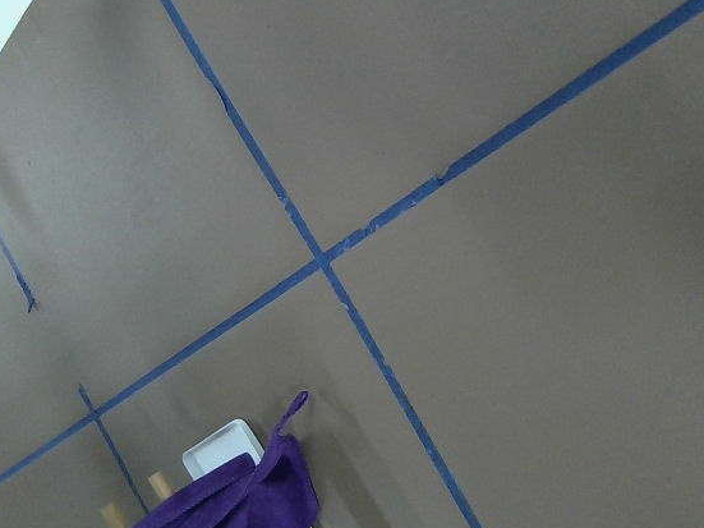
Operator: Which is nearer to us in this shot, the spot at pixel [344, 500] or the spot at pixel [377, 242]?
Robot: spot at pixel [377, 242]
Operator: Tell which is farther away: the spot at pixel [4, 514] or the spot at pixel [164, 495].
Robot: spot at pixel [4, 514]
Operator: Along the viewing direction, how far away is the spot at pixel [254, 125]? (Unit: centimeters) Digits only.
Robot: 51.6
Operator: Find the depth of the spot at pixel [436, 261]. (Unit: centimeters) Digits only.
Robot: 46.1
Operator: Kindly provide the distance between the spot at pixel [377, 242] and the spot at pixel [164, 495]. (Unit: centimeters) Digits only.
Robot: 29.7
Operator: How far off is the spot at pixel [104, 432] from the spot at pixel [254, 125]? (Unit: centimeters) Digits only.
Robot: 44.8
Operator: What's the distance from my viewpoint to the spot at pixel [104, 432]? (Unit: centimeters) Digits only.
Robot: 72.2
Operator: Estimate, in the real 3D scene, the distance from the spot at pixel [4, 514] to the spot at pixel [436, 261]. (Unit: centimeters) Digits only.
Robot: 83.8
